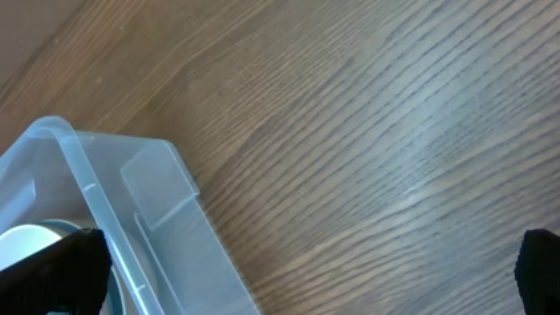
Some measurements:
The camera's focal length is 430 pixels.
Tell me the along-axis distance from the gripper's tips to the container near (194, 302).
about 22.5 centimeters

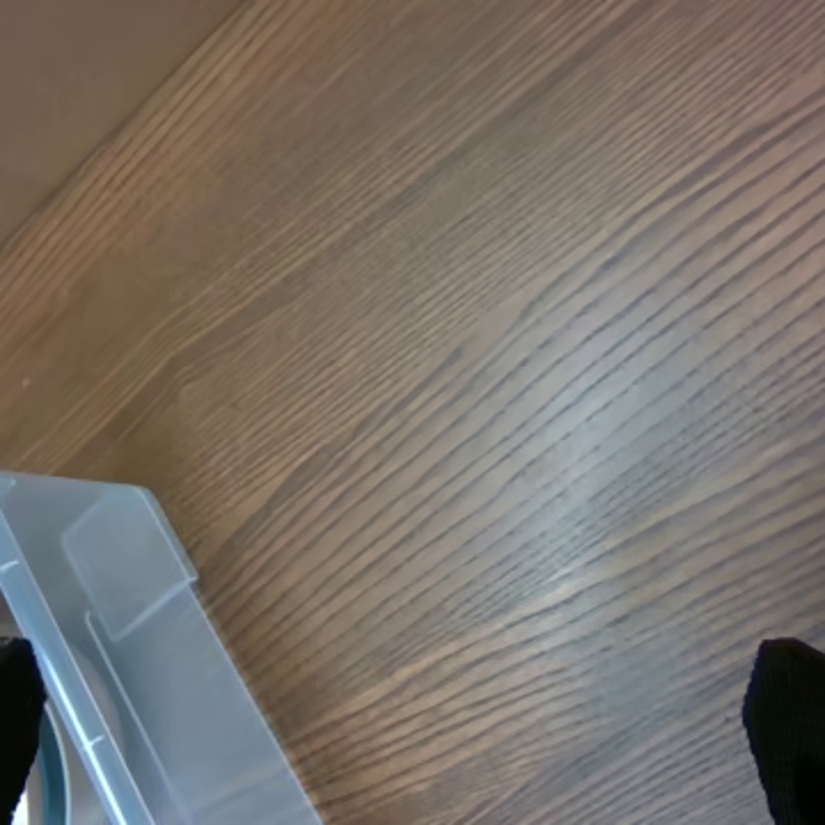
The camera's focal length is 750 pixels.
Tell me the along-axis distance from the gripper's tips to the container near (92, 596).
about 25.8 centimeters

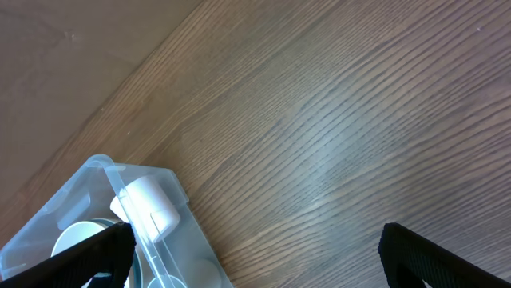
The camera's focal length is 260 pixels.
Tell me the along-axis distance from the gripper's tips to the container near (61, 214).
about 23.6 centimeters

